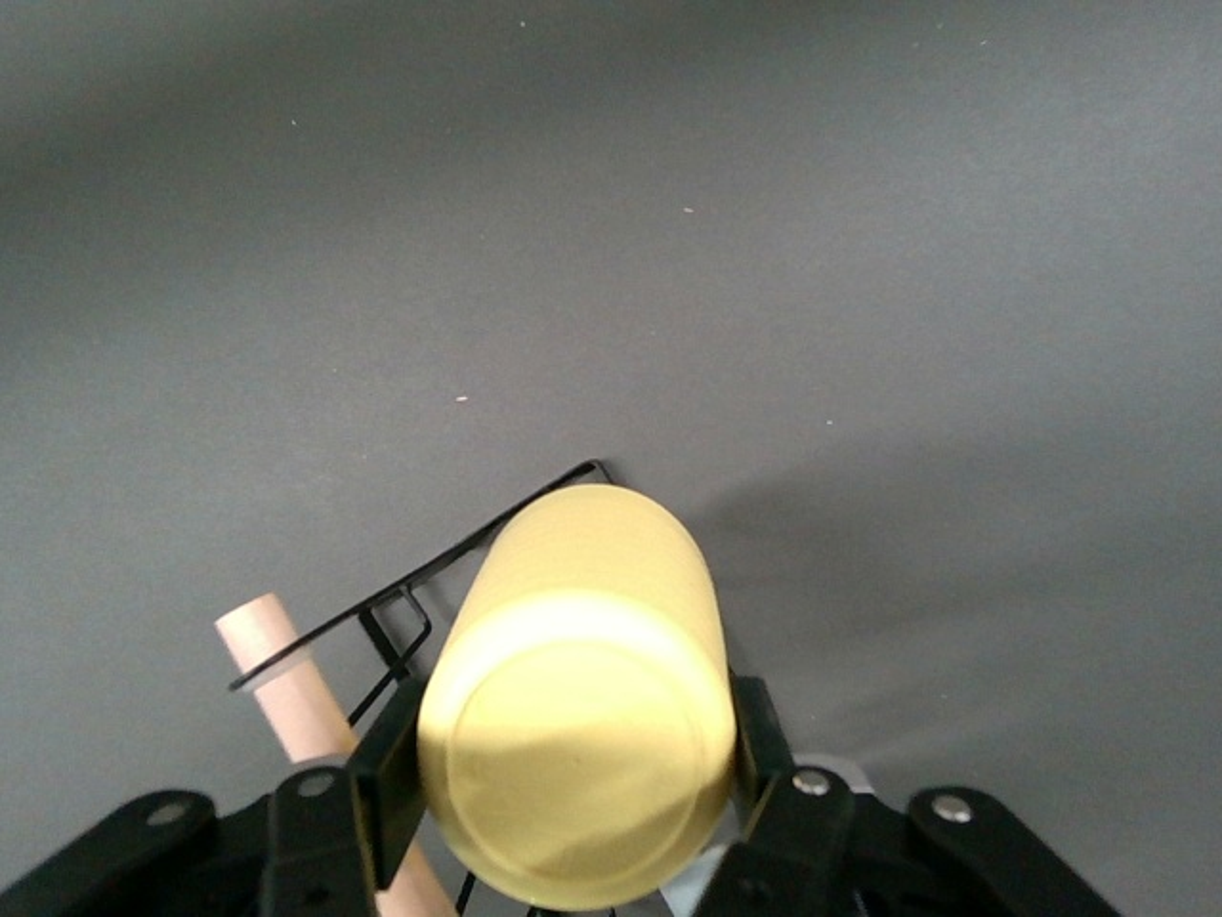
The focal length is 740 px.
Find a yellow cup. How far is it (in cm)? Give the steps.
Pixel: (579, 715)
Opposite edges: (421, 718), (726, 679)
Span in the image = √((726 − 421)² + (718 − 679)²) = 307 px
Real span ≈ 5.8 cm
Depth = focal length × real span / span in the image = 740 × 5.8 / 307 = 14.0 cm
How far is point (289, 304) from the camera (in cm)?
33.9
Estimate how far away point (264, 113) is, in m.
0.336
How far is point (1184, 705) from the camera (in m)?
0.313
